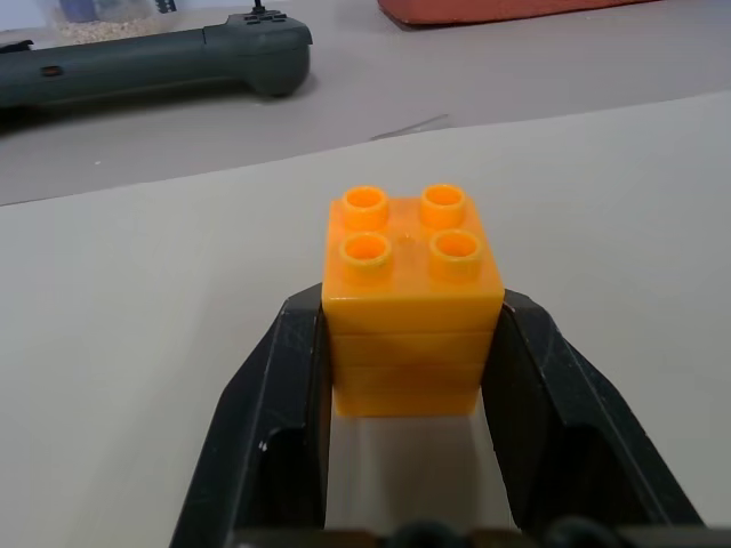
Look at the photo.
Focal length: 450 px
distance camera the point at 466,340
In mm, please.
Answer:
82
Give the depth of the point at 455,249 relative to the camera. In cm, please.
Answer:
8
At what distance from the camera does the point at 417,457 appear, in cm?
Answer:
9
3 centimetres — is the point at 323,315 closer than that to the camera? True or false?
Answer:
false
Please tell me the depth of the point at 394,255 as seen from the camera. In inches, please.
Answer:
3
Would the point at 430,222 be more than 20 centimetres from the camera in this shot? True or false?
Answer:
false
